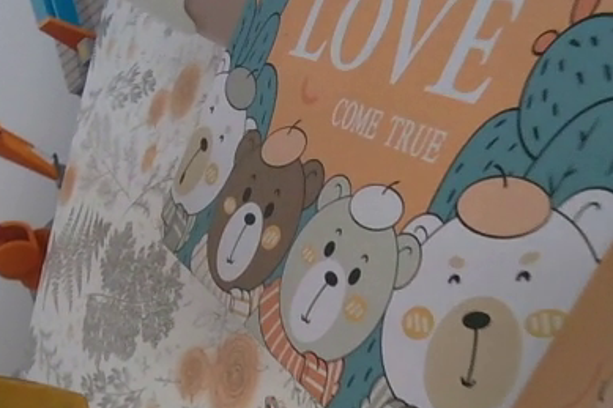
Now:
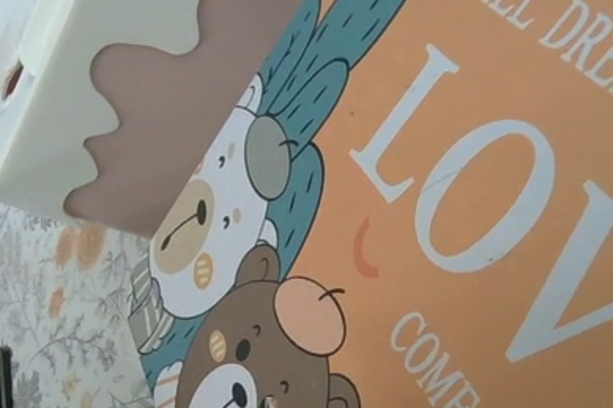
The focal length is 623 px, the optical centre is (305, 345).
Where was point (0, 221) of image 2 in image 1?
[87, 113]
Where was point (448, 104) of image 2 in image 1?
out of view
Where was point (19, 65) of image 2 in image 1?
out of view
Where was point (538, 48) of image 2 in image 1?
out of view
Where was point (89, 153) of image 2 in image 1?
out of view
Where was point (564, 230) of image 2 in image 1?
out of view
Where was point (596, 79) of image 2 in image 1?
out of view
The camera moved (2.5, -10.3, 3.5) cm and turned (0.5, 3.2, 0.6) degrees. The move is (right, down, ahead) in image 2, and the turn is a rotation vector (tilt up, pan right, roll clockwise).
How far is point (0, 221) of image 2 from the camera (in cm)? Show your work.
In image 1: (87, 113)
Lens distortion: small
Corrected for the turn = (87, 113) rotated by (-0.5, -3.2, -0.6) degrees = (45, 117)
Disparity in y = 117 - 221 = -104 px
Pixels from centre = 117 - 345 = -228 px
Depth = (focal length × move down - pixels from centre × move ahead) / disparity = (623 × (-10.3) - (-228) × 3.5) / (-104) = (-6416.9 - (-798)) / (-104) = -5618.9 / (-104) = 54.0 cm
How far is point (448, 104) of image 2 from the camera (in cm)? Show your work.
In image 1: out of view, so can't triangulate
Depth ≈ 10.2 cm
